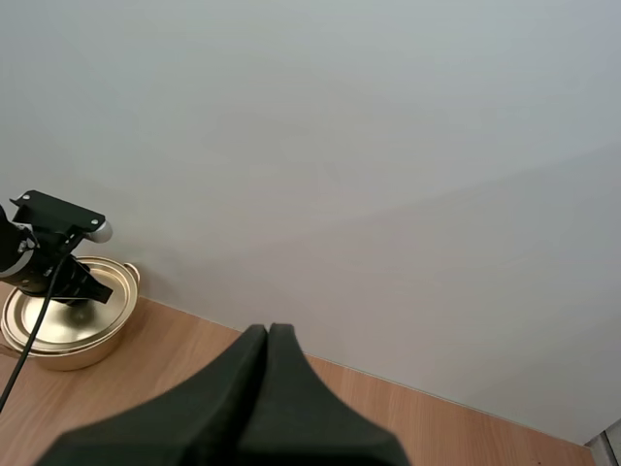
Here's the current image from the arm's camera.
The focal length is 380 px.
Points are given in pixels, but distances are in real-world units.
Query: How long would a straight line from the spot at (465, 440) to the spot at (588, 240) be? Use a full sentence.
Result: In the real scene, the spot at (465, 440) and the spot at (588, 240) are separated by 358 mm, point to point.
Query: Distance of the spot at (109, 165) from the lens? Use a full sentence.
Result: The spot at (109, 165) is at a depth of 523 mm.
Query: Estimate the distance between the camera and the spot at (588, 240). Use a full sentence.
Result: From where the picture was taken, the spot at (588, 240) is about 407 mm away.
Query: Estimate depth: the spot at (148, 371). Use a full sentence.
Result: In this image, the depth of the spot at (148, 371) is roughly 572 mm.
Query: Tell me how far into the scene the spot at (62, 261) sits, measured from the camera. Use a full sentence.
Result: The distance between the lens and the spot at (62, 261) is 442 mm.
